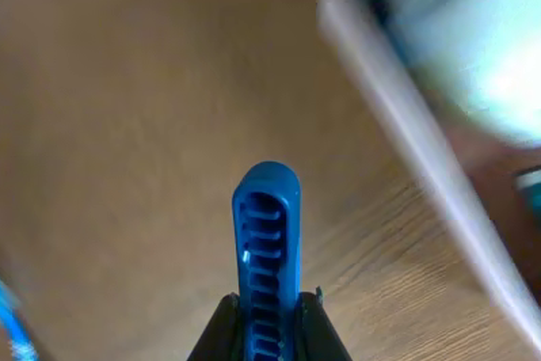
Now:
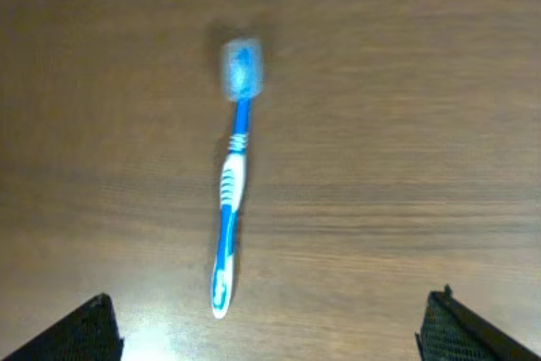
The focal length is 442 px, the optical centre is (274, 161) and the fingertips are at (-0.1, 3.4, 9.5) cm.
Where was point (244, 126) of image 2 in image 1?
[24, 337]
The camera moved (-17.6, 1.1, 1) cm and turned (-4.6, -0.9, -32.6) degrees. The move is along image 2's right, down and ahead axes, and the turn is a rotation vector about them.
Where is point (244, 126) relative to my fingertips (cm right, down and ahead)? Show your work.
In image 1: (24, 337)
Lens distortion: small
Corrected for the turn = (24, 337) rotated by (4.6, 0.9, 32.6) degrees = (-8, 143)
Disparity in x = -8 - 244 = -252 px
Pixels from centre = -8 - 274 = -282 px
Depth = (focal length * move right - pixels from centre * move ahead) / disparity = (442 * (-17.6) - (-282) * 1) / (-252) = (-7779.2 - (-282)) / (-252) = -7497.2 / (-252) = 29.8 cm
Right of the camera = (x - centre x) * depth / focal length = (244 - 274) * 29.8 / 442 = -2.0 cm
Down from the camera = (y - centre y) * depth / focal length = (126 - 161) * 29.8 / 442 = -2.4 cm
From the fingertips = (right, down, depth) - fingertips = (-2.0, -2.4, 29.8) - (-0.1, 3.4, 9.5) = (-1.9, -5.8, 20.3) cm
Would the fingertips close on that exact spot? no
